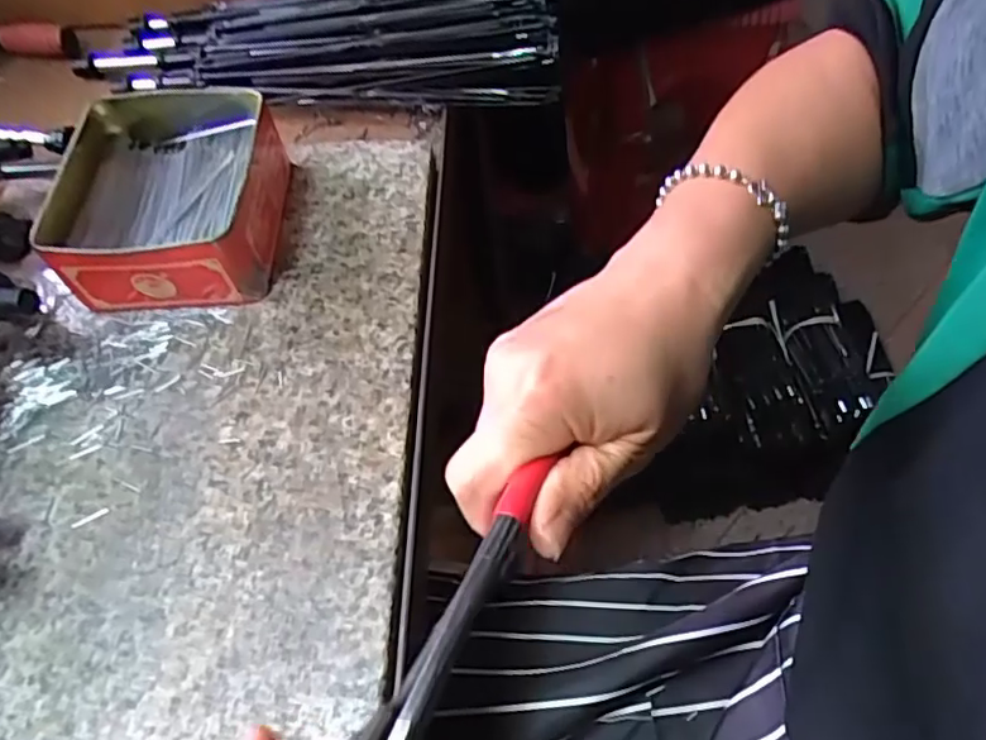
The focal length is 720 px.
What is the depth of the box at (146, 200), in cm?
38.7
